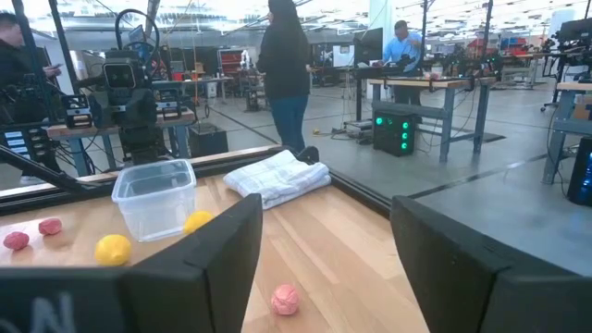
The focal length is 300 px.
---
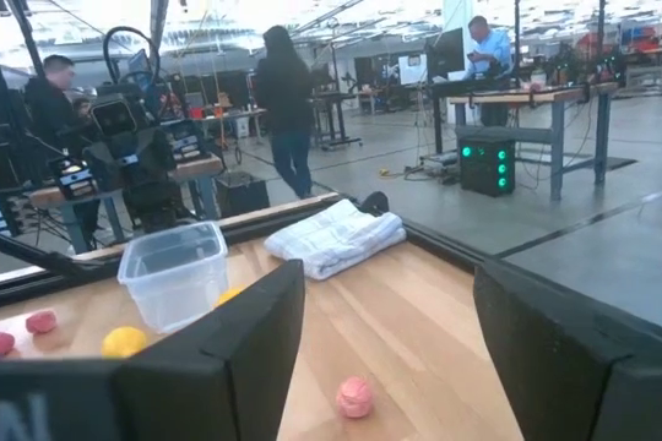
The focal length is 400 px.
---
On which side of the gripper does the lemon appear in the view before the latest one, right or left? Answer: left
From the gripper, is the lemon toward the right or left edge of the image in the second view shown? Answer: left
